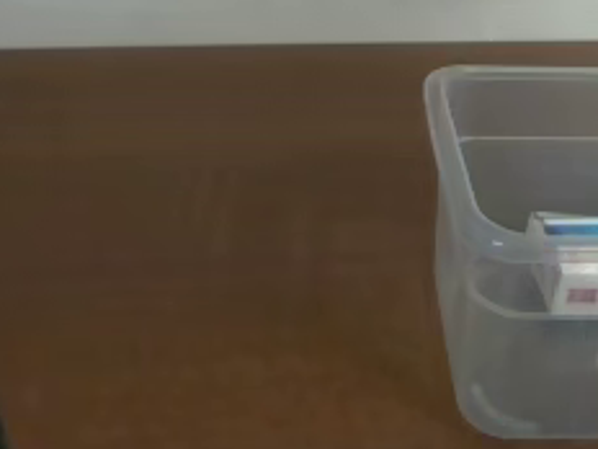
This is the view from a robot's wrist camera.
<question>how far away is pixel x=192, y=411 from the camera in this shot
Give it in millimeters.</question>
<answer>Approx. 336mm.</answer>
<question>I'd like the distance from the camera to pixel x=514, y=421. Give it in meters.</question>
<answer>Approx. 0.312m.</answer>
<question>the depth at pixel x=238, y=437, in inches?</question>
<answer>Approx. 12.8in.</answer>
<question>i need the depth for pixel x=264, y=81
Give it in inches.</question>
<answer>Approx. 22.5in.</answer>
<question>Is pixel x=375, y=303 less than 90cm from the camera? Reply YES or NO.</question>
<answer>YES.</answer>
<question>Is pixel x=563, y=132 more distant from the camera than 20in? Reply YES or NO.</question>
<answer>NO.</answer>
